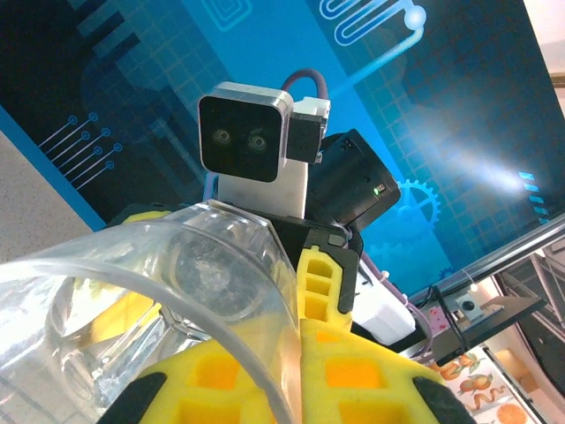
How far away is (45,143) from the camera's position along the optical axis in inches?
27.80

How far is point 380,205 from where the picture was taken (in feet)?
0.854

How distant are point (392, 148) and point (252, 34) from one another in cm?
35.8

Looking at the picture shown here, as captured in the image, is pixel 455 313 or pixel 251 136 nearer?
pixel 251 136

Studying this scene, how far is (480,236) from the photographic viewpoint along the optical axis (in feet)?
2.580

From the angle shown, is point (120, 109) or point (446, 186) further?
point (446, 186)

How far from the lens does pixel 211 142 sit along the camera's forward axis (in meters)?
0.170

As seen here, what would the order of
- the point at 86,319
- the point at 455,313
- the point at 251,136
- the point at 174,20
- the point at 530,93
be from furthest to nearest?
the point at 455,313, the point at 530,93, the point at 174,20, the point at 251,136, the point at 86,319

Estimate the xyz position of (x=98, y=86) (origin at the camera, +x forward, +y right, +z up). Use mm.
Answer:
(672, -363, 247)

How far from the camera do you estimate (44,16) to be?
63.1 cm

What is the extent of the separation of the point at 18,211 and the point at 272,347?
661mm

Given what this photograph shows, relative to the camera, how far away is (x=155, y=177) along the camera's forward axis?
735mm

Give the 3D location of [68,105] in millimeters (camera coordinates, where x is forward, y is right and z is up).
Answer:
(683, -430, 213)

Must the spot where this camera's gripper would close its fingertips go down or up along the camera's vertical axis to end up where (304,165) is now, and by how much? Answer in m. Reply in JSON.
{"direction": "up", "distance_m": 0.058}

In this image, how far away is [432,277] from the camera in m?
0.820

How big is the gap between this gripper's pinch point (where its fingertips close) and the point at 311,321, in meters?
0.012

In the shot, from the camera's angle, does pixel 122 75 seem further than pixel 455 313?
No

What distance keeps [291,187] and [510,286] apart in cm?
581.0

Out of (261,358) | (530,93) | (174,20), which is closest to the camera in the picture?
(261,358)

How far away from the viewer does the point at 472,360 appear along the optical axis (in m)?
3.500

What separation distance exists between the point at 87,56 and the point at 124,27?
9.2cm

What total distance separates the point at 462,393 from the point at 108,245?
4490mm

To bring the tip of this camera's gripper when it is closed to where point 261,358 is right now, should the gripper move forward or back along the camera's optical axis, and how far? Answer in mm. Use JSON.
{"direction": "back", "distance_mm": 26}

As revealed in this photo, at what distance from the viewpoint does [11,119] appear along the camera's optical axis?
0.686 m

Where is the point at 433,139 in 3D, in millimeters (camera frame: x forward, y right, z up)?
(711, 313, 150)

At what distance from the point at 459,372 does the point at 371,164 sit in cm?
412.5

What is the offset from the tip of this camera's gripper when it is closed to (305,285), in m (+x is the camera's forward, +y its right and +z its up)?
(0.045, 0.008, 0.004)
